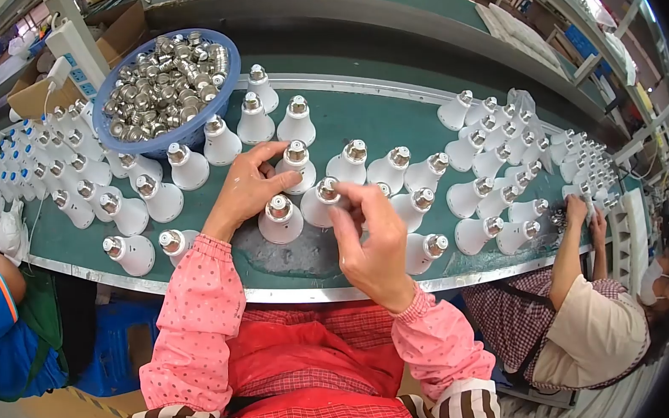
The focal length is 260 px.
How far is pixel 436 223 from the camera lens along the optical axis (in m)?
0.434

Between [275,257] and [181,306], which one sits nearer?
[181,306]

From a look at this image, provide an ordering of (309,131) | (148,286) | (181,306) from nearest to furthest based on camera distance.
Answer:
1. (181,306)
2. (148,286)
3. (309,131)

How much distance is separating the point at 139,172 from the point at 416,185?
1.469 ft

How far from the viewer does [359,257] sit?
254mm

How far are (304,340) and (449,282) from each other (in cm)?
29.2

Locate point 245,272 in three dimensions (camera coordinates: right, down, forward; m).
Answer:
(-0.126, 0.091, 0.348)

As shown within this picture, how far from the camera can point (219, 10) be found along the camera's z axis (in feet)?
1.641

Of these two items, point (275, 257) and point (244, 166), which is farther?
point (275, 257)

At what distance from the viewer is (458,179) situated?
18.07 inches

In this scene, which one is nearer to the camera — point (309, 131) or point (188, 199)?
point (188, 199)

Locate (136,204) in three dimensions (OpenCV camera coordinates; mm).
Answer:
(-311, -5, 325)

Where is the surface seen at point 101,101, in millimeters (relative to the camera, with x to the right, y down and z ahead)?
(-405, -191, 287)

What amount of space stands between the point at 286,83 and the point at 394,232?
1.258 feet

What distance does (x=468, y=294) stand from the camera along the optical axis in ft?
2.455

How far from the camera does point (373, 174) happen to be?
0.409 meters

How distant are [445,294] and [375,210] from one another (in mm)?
813

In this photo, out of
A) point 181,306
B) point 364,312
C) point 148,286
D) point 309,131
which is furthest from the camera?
point 364,312

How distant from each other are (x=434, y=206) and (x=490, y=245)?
14.2cm

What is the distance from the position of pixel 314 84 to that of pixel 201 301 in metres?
0.433

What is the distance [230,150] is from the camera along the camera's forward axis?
1.256ft

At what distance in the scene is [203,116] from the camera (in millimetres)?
311

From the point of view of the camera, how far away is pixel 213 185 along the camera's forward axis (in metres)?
0.381
